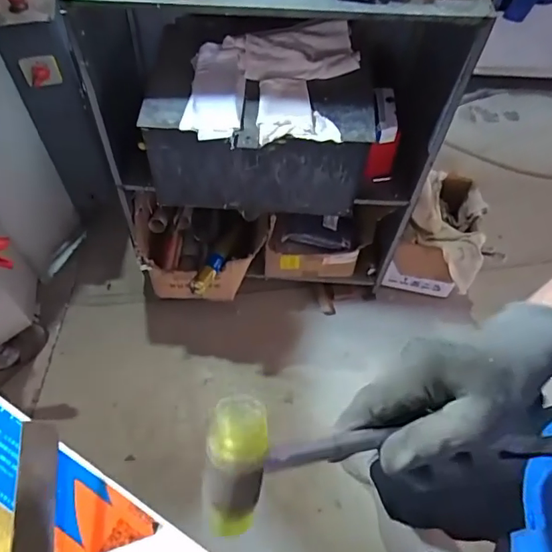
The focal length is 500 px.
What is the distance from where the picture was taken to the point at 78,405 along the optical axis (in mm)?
1362

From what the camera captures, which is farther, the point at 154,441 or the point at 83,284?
the point at 83,284

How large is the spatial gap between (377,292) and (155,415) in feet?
2.393

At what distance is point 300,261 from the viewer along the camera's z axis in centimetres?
140.6

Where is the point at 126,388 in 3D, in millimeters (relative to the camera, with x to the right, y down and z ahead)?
(-415, 307, 1411)

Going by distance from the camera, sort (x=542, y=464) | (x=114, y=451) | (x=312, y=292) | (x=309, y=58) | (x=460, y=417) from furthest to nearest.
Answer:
(x=312, y=292) → (x=114, y=451) → (x=309, y=58) → (x=542, y=464) → (x=460, y=417)

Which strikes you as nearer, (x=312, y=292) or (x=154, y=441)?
(x=154, y=441)

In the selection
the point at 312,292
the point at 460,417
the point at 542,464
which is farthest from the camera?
the point at 312,292

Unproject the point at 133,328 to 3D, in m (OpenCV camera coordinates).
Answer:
(-0.432, 0.156, 1.519)

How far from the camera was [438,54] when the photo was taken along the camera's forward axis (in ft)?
3.634

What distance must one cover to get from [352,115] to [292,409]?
2.491ft

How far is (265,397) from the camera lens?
135.5 centimetres

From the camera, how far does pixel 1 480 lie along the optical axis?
346 millimetres

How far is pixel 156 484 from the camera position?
1216 millimetres

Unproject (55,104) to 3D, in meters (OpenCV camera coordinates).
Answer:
(-0.532, -0.414, 1.146)

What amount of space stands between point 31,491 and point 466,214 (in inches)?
52.22

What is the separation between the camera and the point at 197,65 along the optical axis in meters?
1.008

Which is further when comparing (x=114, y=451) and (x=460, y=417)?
(x=114, y=451)

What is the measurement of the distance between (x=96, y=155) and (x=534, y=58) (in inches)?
58.78

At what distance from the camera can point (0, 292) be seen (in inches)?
50.74

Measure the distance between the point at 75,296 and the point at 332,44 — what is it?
1.050 metres

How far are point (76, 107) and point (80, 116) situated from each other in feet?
0.101

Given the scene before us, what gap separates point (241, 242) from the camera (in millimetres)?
1439
